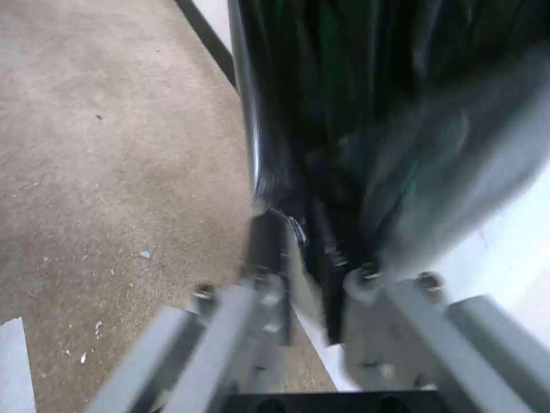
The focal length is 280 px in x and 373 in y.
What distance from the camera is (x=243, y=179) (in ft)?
1.991

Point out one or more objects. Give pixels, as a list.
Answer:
- bunched strip (321, 258)
